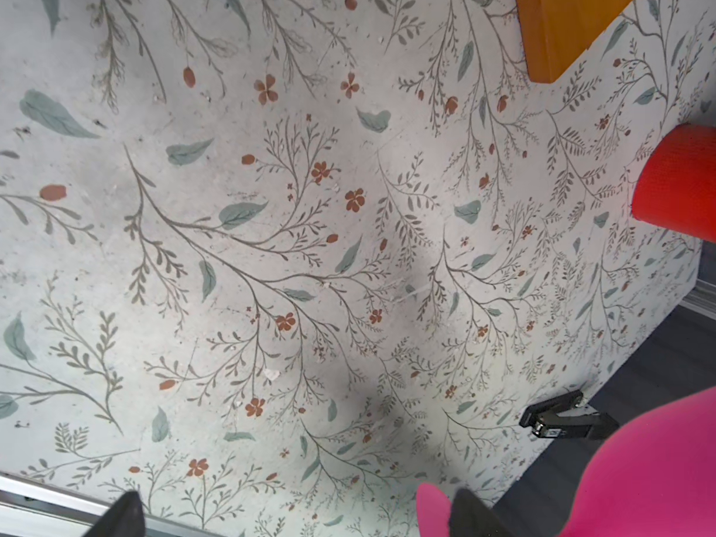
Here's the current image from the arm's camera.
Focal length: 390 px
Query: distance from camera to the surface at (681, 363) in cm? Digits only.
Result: 81
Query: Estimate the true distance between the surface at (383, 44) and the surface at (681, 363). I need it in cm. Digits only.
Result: 85
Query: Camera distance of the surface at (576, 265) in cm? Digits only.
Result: 51
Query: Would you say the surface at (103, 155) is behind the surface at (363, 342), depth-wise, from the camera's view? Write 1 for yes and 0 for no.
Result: 0
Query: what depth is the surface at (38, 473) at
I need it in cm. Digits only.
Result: 21
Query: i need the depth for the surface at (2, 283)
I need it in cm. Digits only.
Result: 17
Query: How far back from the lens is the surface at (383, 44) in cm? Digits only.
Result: 25
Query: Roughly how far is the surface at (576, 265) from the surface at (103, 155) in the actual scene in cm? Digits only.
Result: 51
